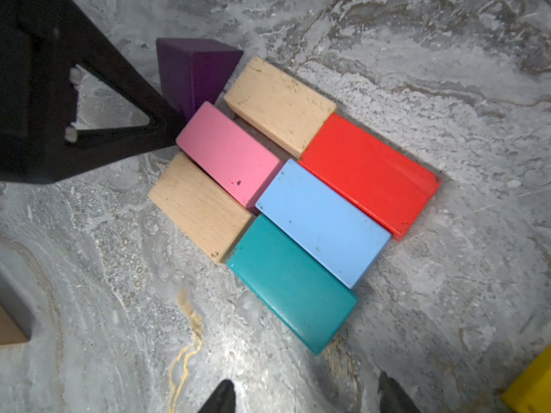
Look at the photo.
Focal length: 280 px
Before the grasp: does the pink brick fit within a 5 centimeters grip aperture?
=> Yep
